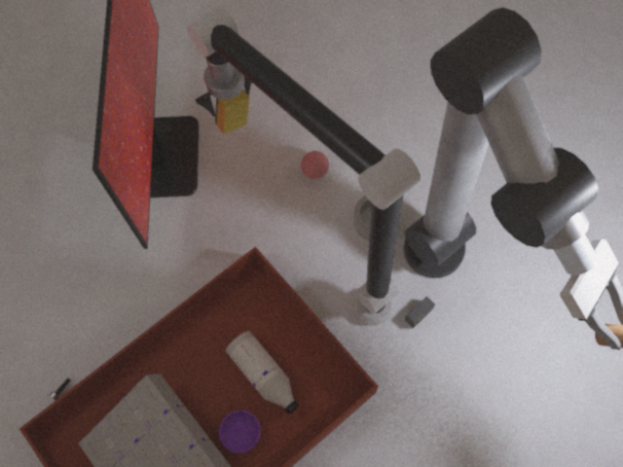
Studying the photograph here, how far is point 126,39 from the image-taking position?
138.5cm

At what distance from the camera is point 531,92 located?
1764 mm

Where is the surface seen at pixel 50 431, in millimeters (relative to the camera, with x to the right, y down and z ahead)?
(-544, 412, 1465)

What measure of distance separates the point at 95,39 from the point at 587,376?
1.457 meters

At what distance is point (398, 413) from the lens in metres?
1.469

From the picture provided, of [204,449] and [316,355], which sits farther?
[316,355]

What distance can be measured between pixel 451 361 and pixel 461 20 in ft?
2.982

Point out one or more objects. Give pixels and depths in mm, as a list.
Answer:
- monitor [134, 119]: 1425 mm
- bottle [262, 371]: 1439 mm

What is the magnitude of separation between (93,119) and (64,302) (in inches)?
18.76

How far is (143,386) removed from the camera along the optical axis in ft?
4.531

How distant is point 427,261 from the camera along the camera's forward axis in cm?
151.1

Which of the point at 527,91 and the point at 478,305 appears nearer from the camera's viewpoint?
the point at 527,91

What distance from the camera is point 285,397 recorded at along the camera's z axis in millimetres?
1433

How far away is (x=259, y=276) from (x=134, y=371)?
33.7 cm

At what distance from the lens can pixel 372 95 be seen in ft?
5.808

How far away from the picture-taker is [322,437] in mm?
1408

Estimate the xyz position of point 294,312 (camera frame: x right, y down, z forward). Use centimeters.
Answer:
(-3.8, 17.5, 155.3)

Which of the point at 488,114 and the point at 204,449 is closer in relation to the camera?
the point at 488,114
